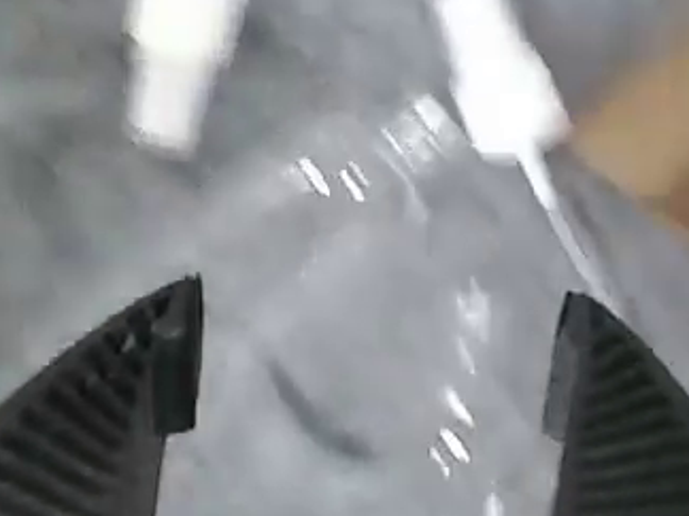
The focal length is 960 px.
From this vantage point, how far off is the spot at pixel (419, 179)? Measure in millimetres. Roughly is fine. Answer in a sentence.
Its depth is about 240 millimetres.
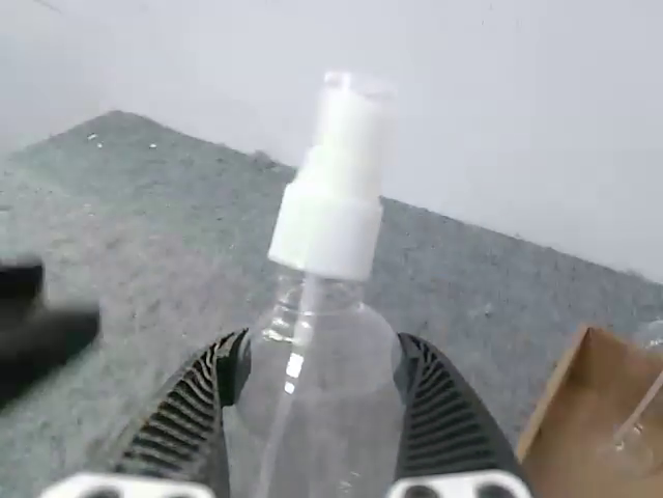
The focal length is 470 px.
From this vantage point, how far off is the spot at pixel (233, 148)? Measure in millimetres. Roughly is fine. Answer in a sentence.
Its depth is about 766 millimetres.
